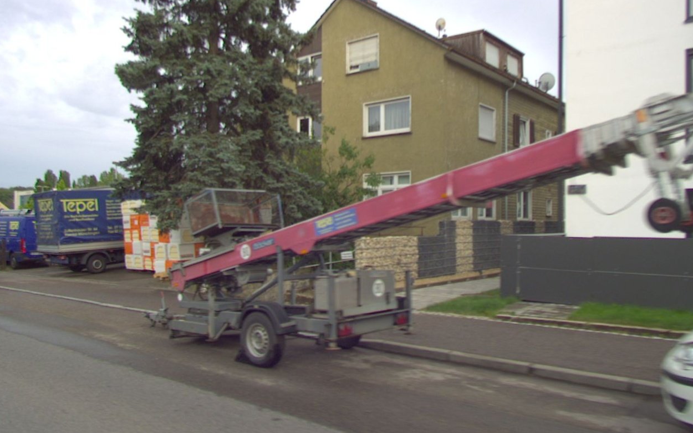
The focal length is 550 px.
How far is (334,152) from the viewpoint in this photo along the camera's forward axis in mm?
23281

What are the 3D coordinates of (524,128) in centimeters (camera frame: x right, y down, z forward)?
(846, -405, 2653)

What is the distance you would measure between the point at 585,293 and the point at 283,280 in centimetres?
531

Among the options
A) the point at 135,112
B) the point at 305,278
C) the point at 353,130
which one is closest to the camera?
the point at 305,278

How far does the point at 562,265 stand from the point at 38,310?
1077 cm

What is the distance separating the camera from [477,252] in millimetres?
16233

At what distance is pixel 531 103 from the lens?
1053 inches

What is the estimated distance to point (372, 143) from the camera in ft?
72.3

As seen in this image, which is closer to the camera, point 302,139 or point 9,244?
point 302,139

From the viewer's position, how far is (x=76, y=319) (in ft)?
34.8

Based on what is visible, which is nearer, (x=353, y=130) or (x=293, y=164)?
(x=293, y=164)

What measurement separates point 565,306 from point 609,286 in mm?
772

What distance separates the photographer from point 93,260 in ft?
65.5

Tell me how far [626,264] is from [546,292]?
133 cm

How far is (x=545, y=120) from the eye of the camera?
28280 mm

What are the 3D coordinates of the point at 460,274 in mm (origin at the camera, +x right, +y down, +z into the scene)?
(3155, 1547, 15359)

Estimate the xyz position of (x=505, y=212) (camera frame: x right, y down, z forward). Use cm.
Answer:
(691, -20, 2413)

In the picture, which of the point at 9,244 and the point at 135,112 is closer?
the point at 135,112

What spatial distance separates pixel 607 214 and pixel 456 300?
13.5 ft

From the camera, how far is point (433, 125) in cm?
2029

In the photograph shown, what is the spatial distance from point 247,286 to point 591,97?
9177mm

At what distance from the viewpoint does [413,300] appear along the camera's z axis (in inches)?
268

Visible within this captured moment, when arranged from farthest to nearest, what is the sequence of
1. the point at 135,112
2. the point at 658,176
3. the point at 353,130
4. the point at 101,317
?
1. the point at 353,130
2. the point at 135,112
3. the point at 101,317
4. the point at 658,176
